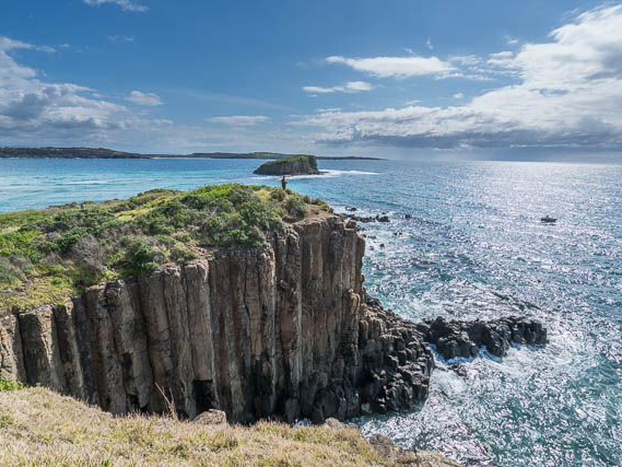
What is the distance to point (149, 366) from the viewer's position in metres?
18.7

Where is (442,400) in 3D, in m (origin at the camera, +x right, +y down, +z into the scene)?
(11.02, 14.03, 27.30)

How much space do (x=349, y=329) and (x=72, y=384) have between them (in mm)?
18400

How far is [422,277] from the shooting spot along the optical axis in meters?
50.7

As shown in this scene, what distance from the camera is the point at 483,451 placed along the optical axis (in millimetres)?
22991

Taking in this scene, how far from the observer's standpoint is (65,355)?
52.2 ft

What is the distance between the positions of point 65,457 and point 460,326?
35356 millimetres

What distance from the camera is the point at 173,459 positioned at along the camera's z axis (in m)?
10.4

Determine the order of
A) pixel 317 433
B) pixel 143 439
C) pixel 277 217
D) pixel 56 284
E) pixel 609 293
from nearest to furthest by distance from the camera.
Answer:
pixel 143 439, pixel 317 433, pixel 56 284, pixel 277 217, pixel 609 293

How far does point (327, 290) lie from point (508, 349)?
73.3ft

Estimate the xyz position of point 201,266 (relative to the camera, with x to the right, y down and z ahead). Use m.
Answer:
(-6.14, 1.87, 19.08)

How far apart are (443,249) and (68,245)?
194ft

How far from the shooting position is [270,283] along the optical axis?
2184 centimetres

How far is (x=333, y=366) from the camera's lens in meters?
27.1

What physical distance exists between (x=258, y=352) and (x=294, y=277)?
5.54 metres

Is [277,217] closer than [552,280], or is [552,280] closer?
[277,217]

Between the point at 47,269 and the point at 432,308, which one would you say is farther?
the point at 432,308

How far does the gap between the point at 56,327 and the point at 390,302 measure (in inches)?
1392

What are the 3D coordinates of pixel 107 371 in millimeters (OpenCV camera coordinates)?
(-10178, 6937, 17171)

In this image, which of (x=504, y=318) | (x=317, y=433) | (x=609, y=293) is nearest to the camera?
(x=317, y=433)

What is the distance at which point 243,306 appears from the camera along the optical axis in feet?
69.1

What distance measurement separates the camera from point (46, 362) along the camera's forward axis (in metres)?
15.1

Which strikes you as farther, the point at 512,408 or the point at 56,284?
the point at 512,408
